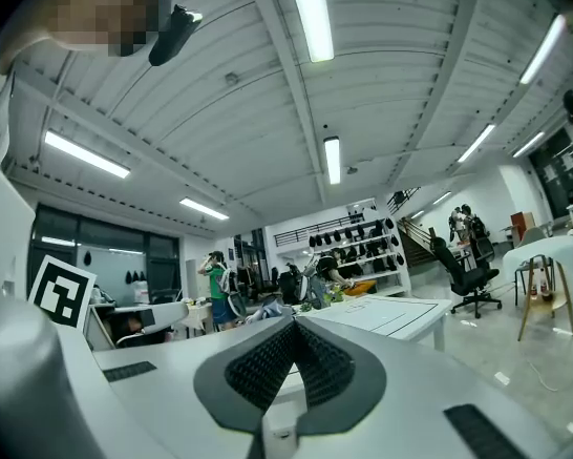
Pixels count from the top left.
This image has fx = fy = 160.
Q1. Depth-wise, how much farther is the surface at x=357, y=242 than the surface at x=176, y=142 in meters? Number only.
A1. 1.45

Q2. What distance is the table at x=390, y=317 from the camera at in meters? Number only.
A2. 0.48

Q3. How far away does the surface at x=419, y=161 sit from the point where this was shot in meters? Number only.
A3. 2.66

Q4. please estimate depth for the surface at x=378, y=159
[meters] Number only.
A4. 2.36

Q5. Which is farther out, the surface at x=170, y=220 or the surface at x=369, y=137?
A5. surface at x=170, y=220

